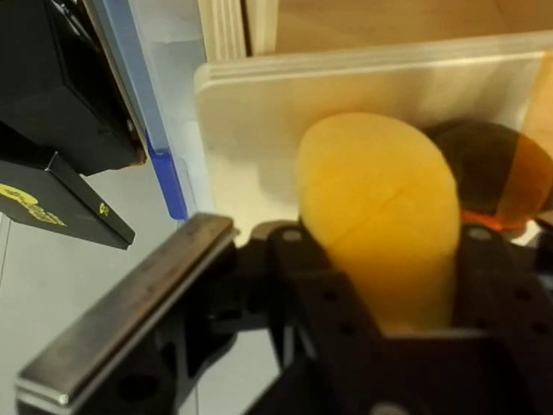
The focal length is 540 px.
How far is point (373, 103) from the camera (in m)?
0.164
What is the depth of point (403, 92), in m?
0.162
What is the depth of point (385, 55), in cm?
15.5
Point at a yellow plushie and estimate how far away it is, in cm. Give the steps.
Position in the image: (380, 210)
Endpoints: (310, 232), (460, 212)
Apparent size = √((460 − 310)² + (232 − 212)²) = 151 px
Real size ≈ 3.6 cm
Distance from the camera = focal length × real size ÷ apparent size = 540 × 3.6 ÷ 151 = 12.9 cm
